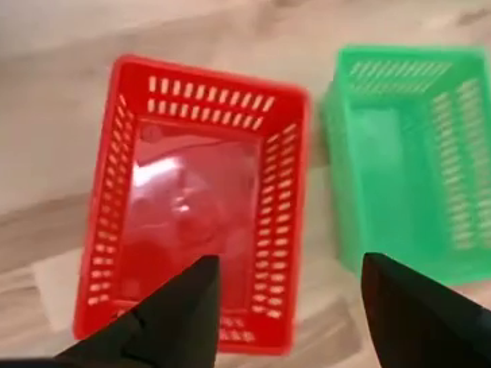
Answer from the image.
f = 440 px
Left or right: which way must the jaws travel to line up with the red basket near <193, 201>?
Answer:
left
what depth is the red basket near <193, 201> at
Measure in mm.
Answer:
294 mm
